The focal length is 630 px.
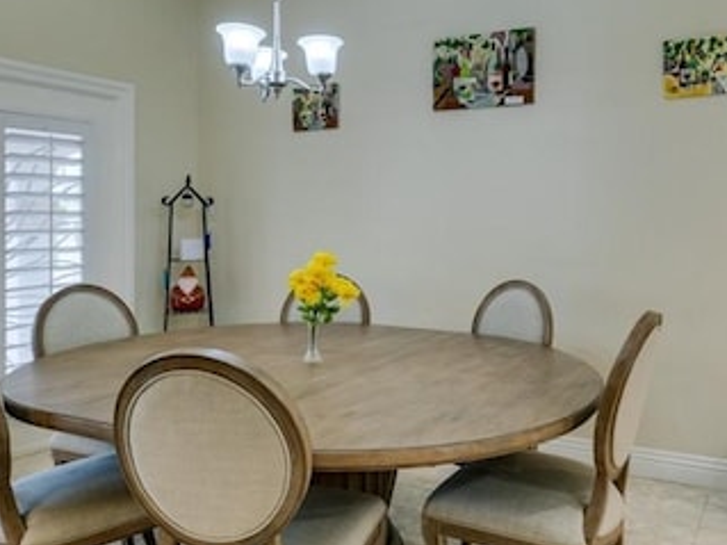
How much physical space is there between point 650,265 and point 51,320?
2.66m

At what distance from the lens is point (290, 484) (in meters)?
1.46

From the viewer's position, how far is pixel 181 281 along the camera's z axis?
4419 mm

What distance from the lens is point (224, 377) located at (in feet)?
4.71

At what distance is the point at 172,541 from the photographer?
1673 mm

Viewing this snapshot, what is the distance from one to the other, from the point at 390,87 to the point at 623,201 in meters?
1.53

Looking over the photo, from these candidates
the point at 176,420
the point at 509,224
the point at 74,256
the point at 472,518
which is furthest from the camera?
the point at 74,256

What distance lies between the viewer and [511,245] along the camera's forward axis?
333 cm

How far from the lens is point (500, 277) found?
3386 mm

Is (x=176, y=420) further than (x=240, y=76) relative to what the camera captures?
No

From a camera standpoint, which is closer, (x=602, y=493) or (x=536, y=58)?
(x=602, y=493)

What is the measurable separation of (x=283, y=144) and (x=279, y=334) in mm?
1672

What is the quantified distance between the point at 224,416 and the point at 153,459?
0.76 ft

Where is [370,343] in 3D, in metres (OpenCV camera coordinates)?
(0.05, 0.28, 2.69)

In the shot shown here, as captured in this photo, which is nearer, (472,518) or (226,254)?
(472,518)

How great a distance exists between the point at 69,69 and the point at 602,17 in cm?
299

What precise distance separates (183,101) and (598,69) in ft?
9.27

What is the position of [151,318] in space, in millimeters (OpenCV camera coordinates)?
(-1324, 266, 4460)

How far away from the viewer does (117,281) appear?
13.7 feet

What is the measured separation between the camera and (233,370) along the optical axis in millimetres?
1420

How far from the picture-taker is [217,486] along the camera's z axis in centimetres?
153

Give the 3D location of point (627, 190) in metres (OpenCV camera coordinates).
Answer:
(1.33, -0.41, 2.96)

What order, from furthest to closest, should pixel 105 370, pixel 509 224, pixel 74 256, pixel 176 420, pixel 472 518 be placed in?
pixel 74 256
pixel 509 224
pixel 105 370
pixel 472 518
pixel 176 420
